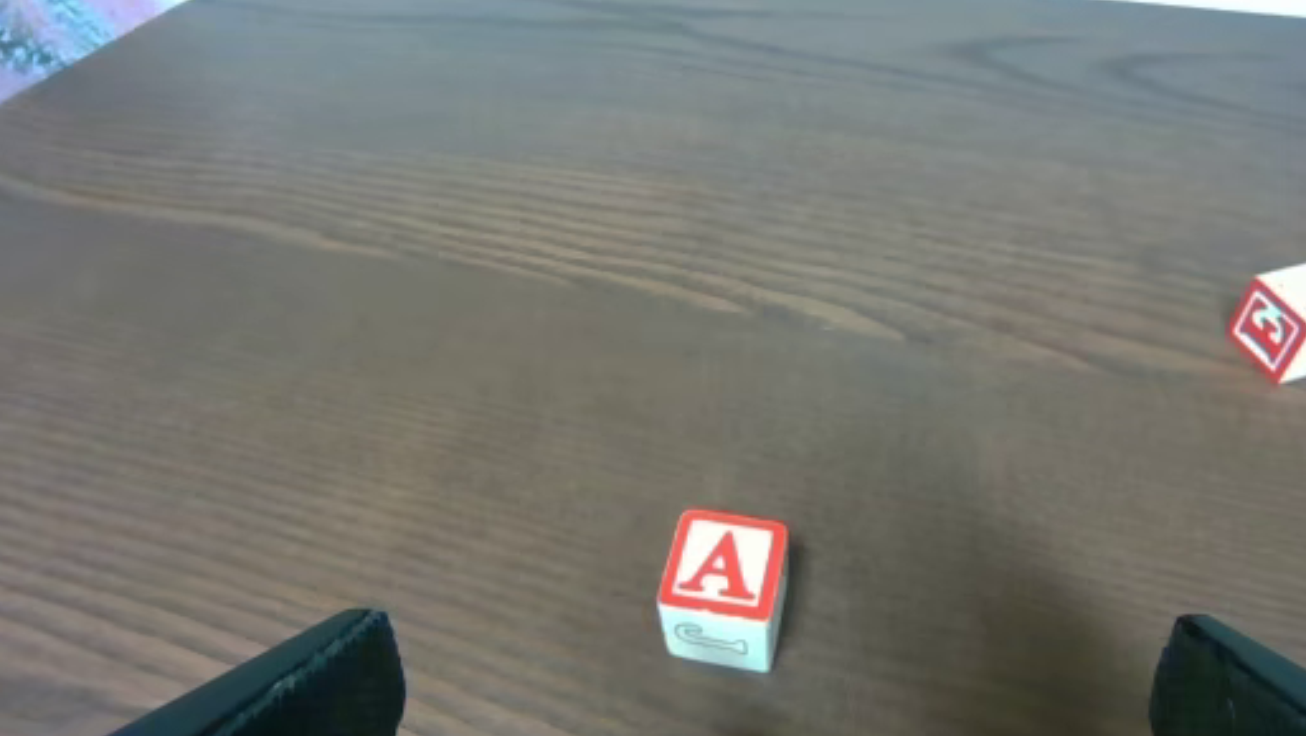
Operator: depth of the block seen at [721, 602]
(in millimetres) Roughly is fine. Tell me briefly.
Robot: Approximately 212 millimetres.
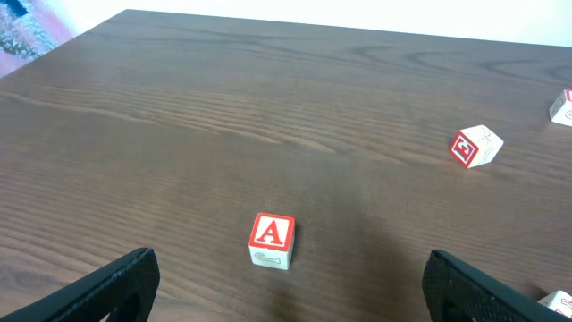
Operator: depth of the block seen at [271, 242]
(in millimetres) Roughly is fine. Tell me briefly.
Robot: Approximately 213 millimetres.
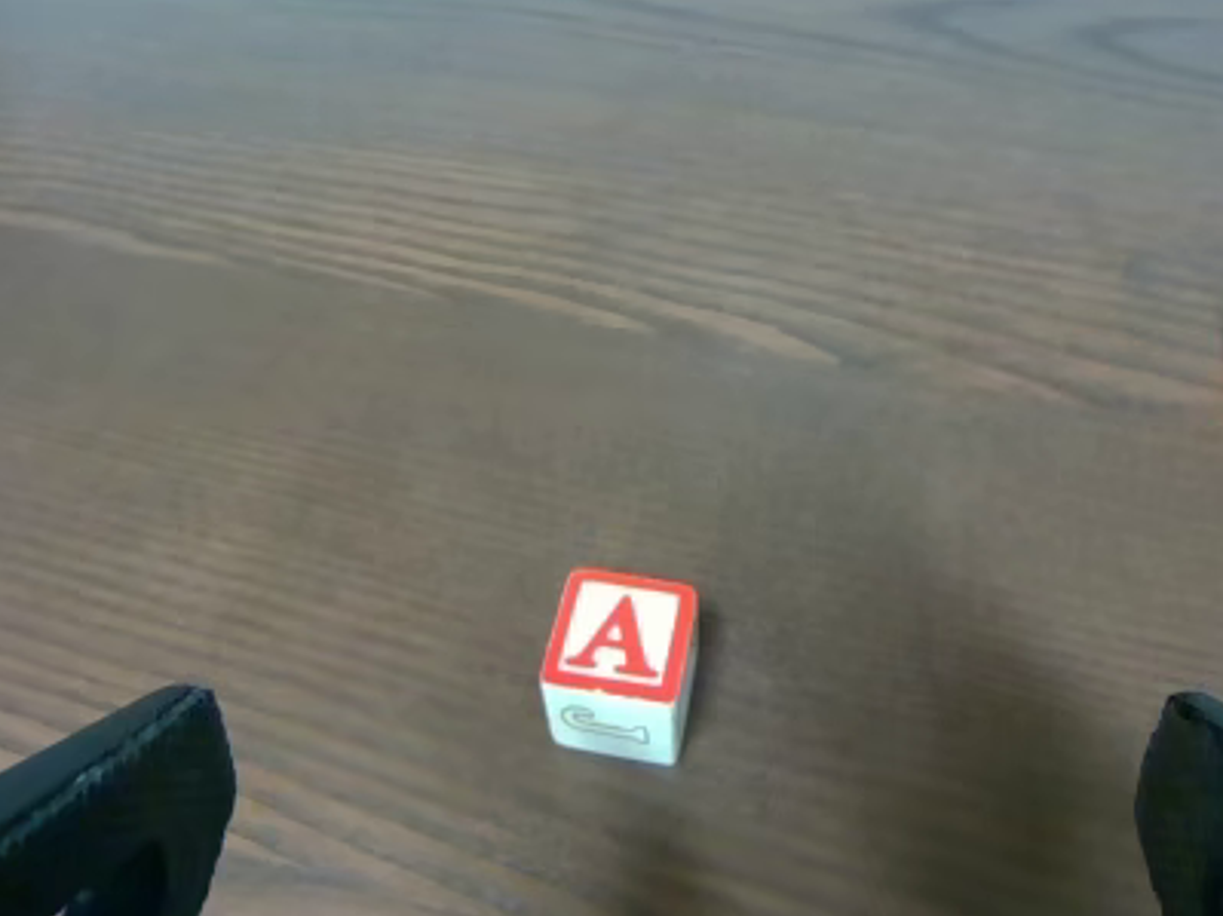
Operator: depth of the block seen at [617, 678]
(in millimetres) Roughly is fine. Tell me briefly.
Robot: Approximately 212 millimetres.
